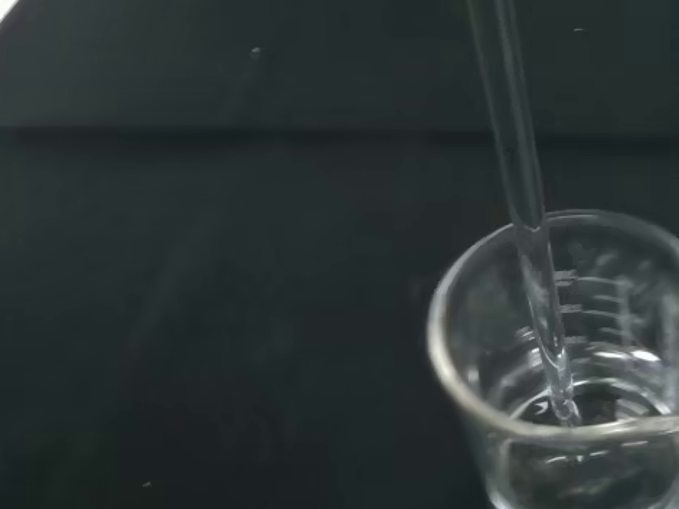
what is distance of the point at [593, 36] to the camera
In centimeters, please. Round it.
Maybe 43 cm.
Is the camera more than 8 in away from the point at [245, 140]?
Yes.
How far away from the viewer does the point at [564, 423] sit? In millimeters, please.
Close to 294 mm.
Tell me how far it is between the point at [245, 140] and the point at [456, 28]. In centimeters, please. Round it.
13 cm or so.
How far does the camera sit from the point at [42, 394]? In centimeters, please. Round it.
38 cm, roughly.
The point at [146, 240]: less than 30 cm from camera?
No.
